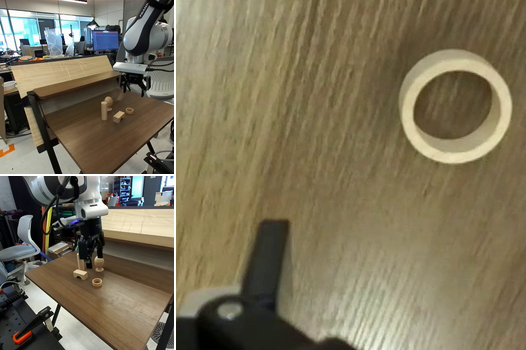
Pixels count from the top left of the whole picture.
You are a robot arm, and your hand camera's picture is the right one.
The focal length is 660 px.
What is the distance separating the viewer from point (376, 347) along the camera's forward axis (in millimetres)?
300

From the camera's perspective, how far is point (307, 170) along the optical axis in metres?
0.27

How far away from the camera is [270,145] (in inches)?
10.24

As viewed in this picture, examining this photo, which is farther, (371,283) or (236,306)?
(371,283)

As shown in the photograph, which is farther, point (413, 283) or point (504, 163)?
point (413, 283)

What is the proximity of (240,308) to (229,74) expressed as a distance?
152 mm

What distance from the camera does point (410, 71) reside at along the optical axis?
0.806 ft

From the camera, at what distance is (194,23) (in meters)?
0.24

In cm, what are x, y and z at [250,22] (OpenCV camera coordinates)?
(-3.7, -5.6, 24.1)

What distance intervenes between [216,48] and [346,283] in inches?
4.48

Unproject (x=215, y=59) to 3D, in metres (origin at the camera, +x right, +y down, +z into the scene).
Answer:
(-0.051, -0.043, 0.246)

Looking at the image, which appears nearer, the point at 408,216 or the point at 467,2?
the point at 467,2

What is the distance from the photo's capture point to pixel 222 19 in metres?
0.24

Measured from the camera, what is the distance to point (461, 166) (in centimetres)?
26.3

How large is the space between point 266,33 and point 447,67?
0.07 m

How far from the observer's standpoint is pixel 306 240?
278mm

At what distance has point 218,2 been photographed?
23.8 centimetres

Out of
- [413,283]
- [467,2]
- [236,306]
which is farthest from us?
[413,283]

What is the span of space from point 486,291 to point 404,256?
0.04 m

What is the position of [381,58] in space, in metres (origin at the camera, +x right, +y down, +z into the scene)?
(0.011, -0.044, 0.246)

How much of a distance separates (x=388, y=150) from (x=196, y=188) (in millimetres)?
79

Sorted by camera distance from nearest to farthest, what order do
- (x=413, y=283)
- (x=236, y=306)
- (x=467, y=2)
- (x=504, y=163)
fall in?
(x=236, y=306), (x=467, y=2), (x=504, y=163), (x=413, y=283)
